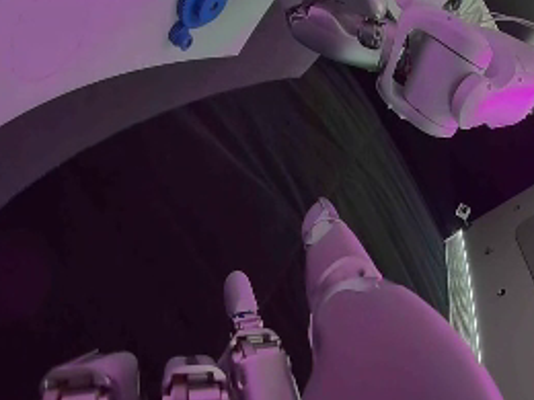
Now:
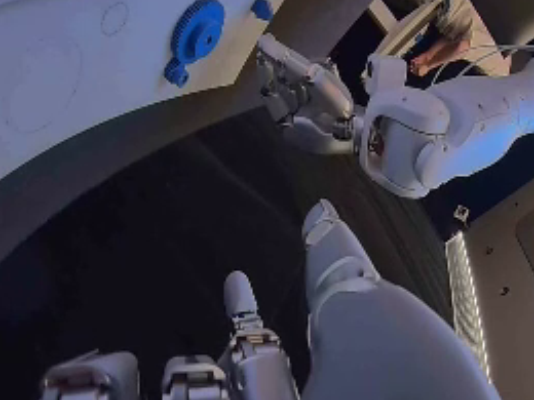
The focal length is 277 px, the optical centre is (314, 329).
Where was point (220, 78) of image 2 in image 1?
[225, 48]
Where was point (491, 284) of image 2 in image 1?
[489, 285]
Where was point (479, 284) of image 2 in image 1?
[477, 284]
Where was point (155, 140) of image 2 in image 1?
[156, 104]
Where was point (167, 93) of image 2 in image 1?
[171, 56]
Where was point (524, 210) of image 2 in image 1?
[526, 214]
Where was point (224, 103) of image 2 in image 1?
[228, 74]
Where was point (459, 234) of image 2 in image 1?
[459, 233]
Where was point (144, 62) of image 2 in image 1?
[149, 23]
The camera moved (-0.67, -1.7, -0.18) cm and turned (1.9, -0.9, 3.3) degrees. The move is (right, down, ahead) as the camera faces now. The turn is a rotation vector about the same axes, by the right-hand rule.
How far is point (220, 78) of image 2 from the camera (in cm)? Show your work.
Same point in image 1: (225, 48)
Lens distortion: too large to triangulate
Depth by eye ≈ 32.1 cm
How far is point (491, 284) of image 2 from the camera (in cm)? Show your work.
Same point in image 1: (489, 285)
Lens distortion: too large to triangulate
Depth by eye ≈ 203.6 cm
